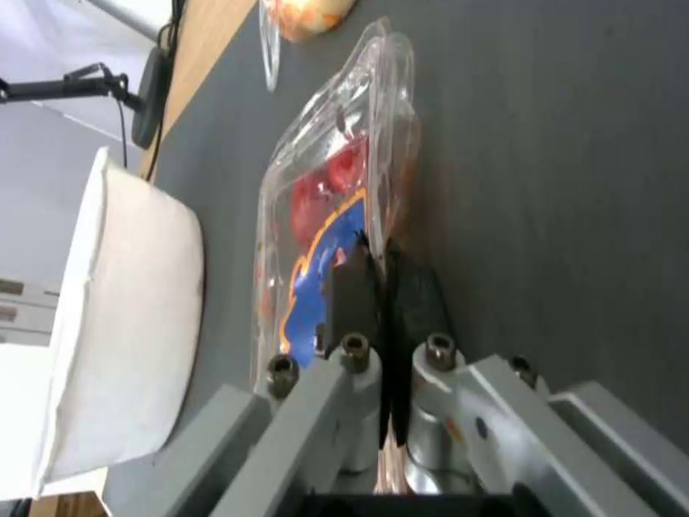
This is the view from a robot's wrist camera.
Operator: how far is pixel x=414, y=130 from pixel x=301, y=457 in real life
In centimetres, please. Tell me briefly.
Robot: Straight line: 11.0 cm.
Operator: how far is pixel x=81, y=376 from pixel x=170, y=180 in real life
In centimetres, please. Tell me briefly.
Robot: Straight line: 29.0 cm.
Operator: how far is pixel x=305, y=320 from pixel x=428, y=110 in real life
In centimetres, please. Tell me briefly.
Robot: Straight line: 8.3 cm.
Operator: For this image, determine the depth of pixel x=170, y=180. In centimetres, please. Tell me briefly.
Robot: Its depth is about 49.0 cm.
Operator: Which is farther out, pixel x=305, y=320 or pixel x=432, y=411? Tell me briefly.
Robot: My answer is pixel x=305, y=320.
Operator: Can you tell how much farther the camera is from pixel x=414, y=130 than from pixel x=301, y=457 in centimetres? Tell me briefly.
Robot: Looks like 8.2 cm.
